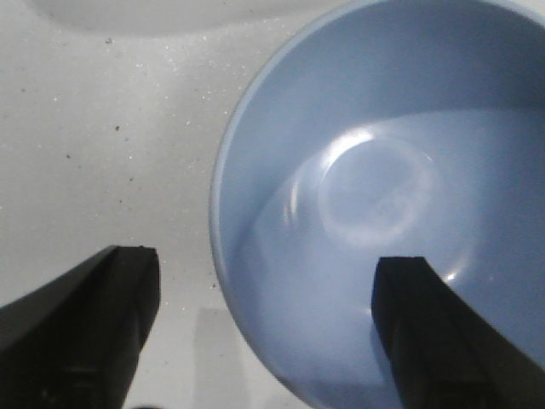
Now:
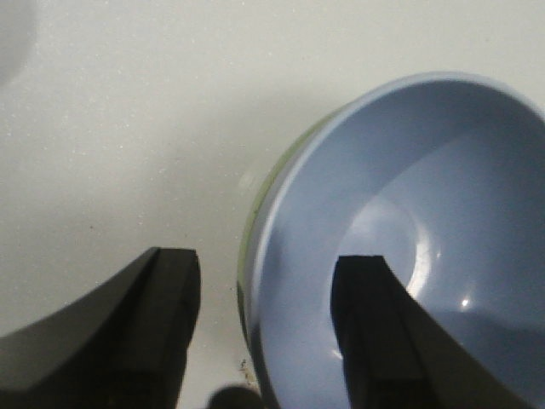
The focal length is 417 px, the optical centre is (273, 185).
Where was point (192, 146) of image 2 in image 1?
out of view
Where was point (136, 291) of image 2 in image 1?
on the gripper
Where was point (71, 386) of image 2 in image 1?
on the gripper
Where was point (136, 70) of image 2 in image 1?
out of view
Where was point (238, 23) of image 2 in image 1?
out of view
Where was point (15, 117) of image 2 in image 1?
out of view
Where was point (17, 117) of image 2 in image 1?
out of view
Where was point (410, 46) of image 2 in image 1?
out of view
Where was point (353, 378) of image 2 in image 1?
on the gripper
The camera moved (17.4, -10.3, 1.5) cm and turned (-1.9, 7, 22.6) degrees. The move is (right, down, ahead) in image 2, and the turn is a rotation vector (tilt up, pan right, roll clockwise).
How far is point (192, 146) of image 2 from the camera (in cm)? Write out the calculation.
Match in image 1: out of view, so can't triangulate
Depth by eye ≈ 19.5 cm
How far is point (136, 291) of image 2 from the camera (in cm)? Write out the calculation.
Match in image 1: it moves with the camera, so can't triangulate
Depth by eye ≈ 9.2 cm
